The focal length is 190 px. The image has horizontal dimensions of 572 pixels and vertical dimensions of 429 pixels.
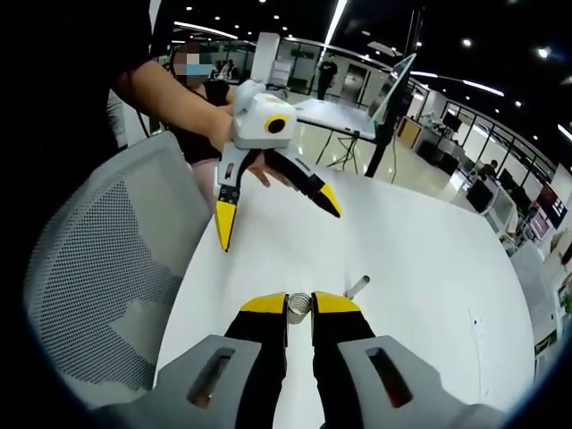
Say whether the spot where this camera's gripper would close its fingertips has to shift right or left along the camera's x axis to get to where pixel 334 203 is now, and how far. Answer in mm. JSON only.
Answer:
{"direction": "right", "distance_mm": 52}

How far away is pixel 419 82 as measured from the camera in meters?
3.910

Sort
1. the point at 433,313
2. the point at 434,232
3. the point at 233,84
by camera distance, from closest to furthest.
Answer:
1. the point at 433,313
2. the point at 434,232
3. the point at 233,84

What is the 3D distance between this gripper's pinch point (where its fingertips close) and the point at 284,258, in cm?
16.8

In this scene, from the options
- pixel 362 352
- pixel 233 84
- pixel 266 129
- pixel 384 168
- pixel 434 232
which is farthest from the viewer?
pixel 384 168

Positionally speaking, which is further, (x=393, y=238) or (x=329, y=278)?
(x=393, y=238)

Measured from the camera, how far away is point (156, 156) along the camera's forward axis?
209 millimetres

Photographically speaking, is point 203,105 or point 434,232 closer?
point 203,105

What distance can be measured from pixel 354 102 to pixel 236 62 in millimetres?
3703

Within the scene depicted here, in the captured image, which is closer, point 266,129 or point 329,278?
point 266,129

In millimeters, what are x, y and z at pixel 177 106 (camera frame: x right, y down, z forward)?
(-197, -175, 239)

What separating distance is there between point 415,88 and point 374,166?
613.7 cm

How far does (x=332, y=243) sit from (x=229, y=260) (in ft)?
0.592

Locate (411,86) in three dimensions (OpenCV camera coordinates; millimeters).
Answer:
(3678, -3905, 4133)

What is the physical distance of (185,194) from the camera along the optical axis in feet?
0.890

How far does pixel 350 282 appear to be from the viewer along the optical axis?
0.279 meters

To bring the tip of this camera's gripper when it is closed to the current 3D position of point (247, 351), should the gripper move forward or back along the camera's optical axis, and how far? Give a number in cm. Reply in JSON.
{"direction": "back", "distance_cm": 7.6}

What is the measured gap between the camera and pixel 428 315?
239 mm

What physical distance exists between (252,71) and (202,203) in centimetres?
587.5

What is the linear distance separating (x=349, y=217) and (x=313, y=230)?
0.326 feet

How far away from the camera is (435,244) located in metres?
0.391

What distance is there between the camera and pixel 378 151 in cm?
59.9

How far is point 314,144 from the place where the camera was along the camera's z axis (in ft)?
9.053

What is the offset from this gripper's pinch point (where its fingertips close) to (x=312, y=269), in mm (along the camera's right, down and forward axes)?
(24, 31, 162)

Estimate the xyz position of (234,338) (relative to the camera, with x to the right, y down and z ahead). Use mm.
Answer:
(-24, 51, 61)

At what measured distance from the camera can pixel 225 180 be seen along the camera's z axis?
0.197 meters

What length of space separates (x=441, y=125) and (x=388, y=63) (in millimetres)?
2407
